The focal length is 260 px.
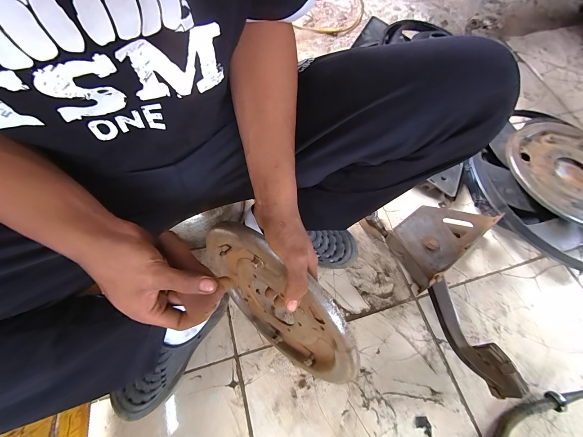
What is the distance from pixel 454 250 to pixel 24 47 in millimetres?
659

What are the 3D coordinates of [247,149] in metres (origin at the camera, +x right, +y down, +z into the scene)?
(-0.054, -0.084, 0.316)

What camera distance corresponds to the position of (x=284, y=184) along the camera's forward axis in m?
0.29

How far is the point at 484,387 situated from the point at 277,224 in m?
0.54

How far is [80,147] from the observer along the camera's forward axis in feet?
0.87

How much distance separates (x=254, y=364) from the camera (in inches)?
20.05

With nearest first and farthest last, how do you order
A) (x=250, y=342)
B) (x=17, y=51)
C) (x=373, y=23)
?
(x=17, y=51) < (x=250, y=342) < (x=373, y=23)

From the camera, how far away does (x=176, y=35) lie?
8.63 inches

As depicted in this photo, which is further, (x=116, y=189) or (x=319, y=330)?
(x=319, y=330)

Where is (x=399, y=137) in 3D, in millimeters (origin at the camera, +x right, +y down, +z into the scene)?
(118, -89, 284)

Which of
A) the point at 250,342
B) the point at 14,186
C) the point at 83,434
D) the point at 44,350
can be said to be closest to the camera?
the point at 14,186

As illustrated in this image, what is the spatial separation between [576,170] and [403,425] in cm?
68.4

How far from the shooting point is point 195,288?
27.4 centimetres

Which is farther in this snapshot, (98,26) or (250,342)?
(250,342)

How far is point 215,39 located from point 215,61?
21mm

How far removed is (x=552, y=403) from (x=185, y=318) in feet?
2.10

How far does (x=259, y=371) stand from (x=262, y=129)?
0.45 m

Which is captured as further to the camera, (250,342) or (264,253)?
(250,342)

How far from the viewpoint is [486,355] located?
0.44 metres

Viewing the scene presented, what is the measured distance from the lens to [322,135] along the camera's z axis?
0.33 metres

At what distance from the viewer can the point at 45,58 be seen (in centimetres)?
18.2

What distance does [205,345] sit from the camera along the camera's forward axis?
20.57 inches

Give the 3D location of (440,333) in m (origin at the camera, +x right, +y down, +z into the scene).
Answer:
(0.306, 0.236, 0.531)
